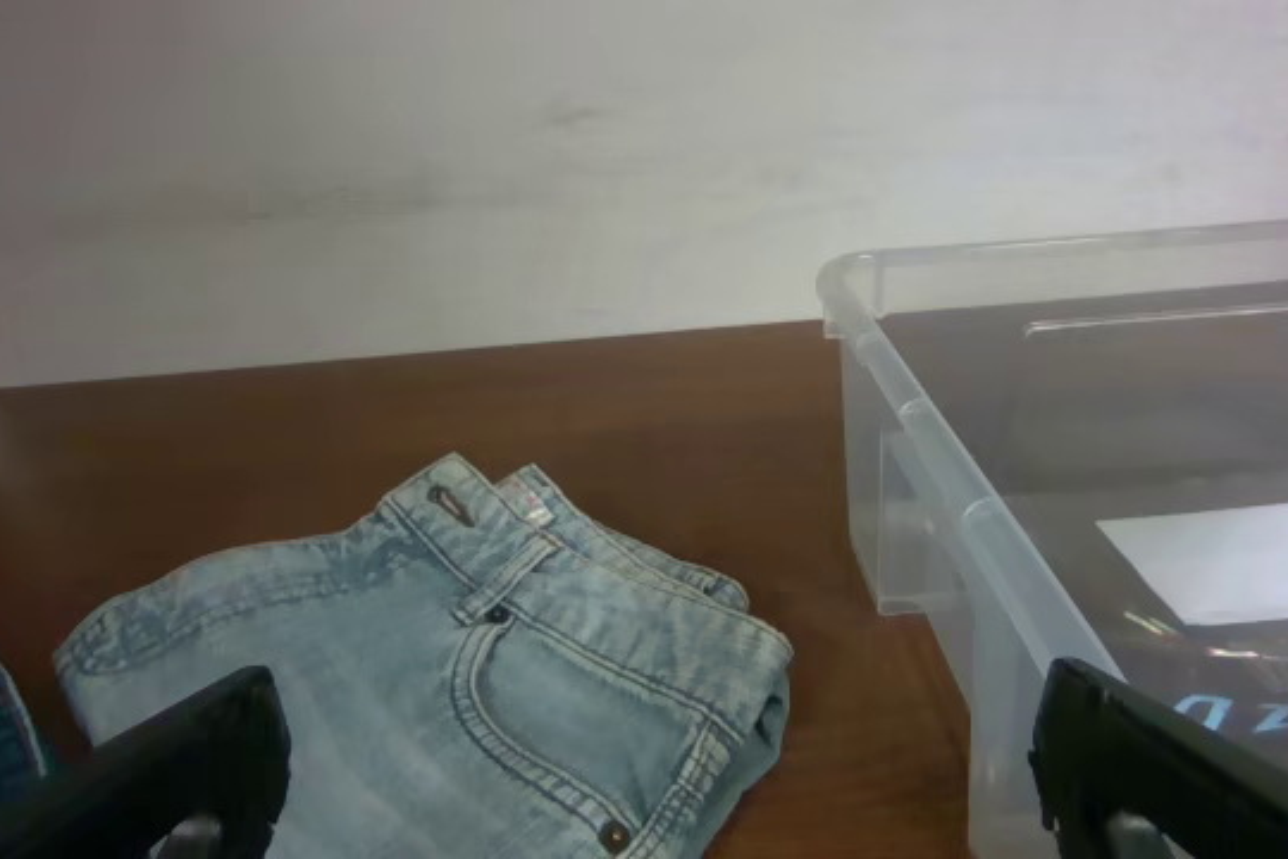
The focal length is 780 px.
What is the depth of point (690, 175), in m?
0.579
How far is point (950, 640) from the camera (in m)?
0.311
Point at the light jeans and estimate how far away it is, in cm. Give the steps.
Pixel: (475, 693)
Edges: (56, 656), (793, 656)
Span in pixels = 793 − 56 = 737 px
Actual span ≈ 28.4 cm
Distance from the camera = focal length × actual span / span in pixels = 780 × 28.4 / 737 = 30.1 cm
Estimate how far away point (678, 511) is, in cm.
41.8
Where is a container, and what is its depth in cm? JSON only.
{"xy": [905, 418], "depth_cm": 21.0}
